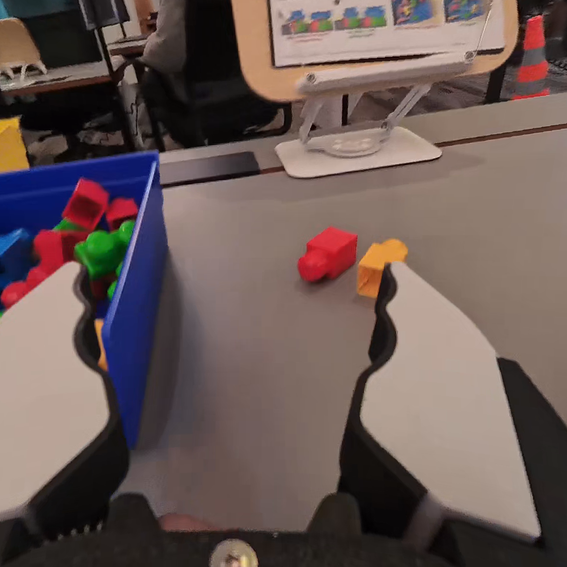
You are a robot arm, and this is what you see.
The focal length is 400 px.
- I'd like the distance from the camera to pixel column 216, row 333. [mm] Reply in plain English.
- The distance from the camera to pixel column 216, row 333 is 330 mm.
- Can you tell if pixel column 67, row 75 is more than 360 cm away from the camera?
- no
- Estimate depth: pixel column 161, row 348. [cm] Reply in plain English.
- Pixel column 161, row 348 appears at a camera distance of 31.6 cm.
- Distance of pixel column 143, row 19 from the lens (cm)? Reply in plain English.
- From the lens, pixel column 143, row 19 is about 417.3 cm away.
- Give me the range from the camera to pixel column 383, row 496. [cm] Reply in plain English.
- Pixel column 383, row 496 lies at roughly 7.0 cm from the camera.
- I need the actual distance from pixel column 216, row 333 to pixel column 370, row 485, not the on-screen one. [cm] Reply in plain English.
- A straight line from pixel column 216, row 333 to pixel column 370, row 485 would be 26.8 cm long.
